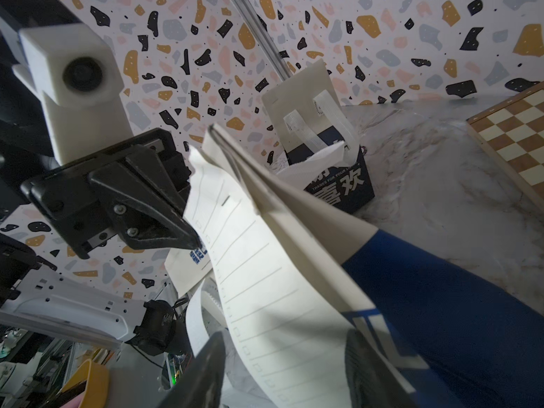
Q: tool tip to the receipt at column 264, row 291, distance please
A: 2.2cm
